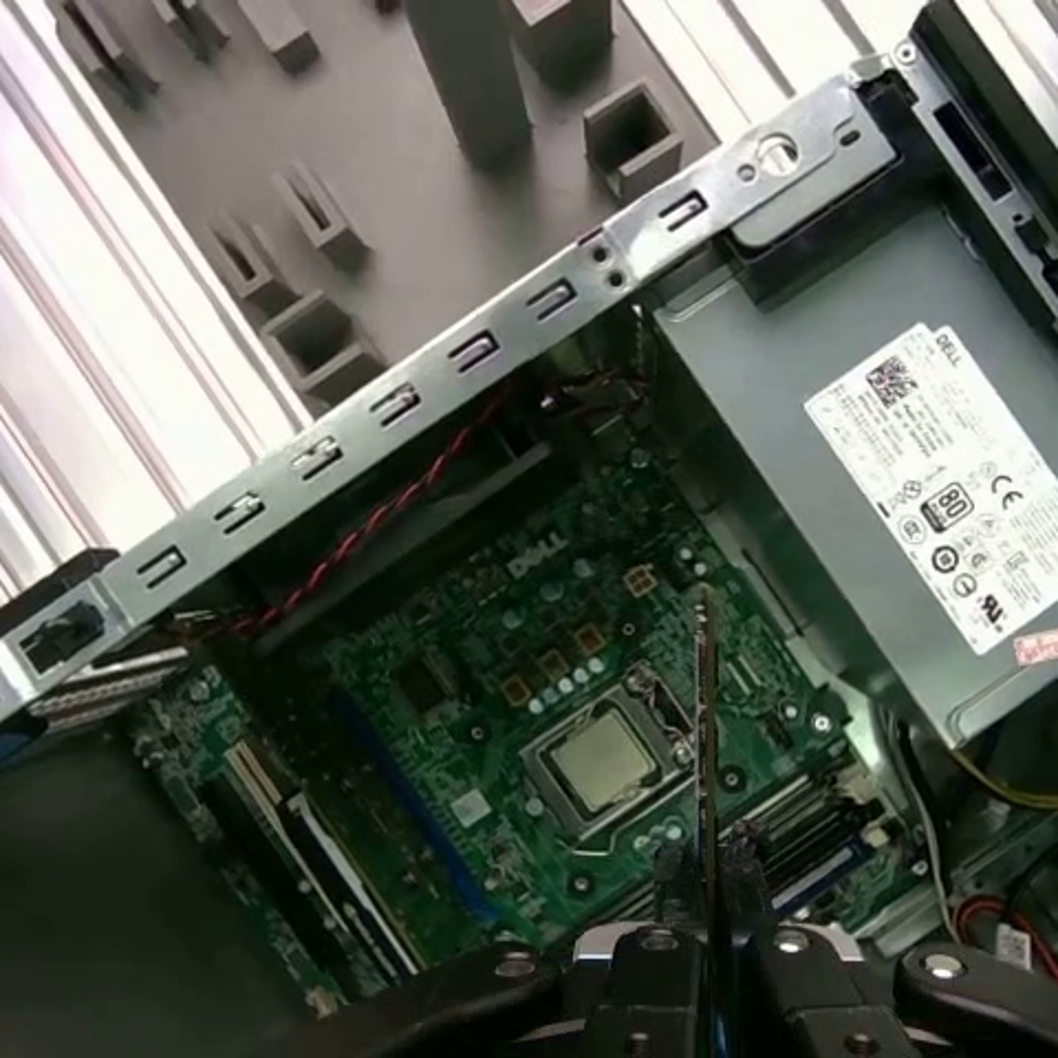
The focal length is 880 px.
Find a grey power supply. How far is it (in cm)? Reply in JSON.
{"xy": [942, 497], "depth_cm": 21.9}
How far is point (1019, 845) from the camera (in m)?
0.365
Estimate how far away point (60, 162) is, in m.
0.372
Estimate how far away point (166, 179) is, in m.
0.366
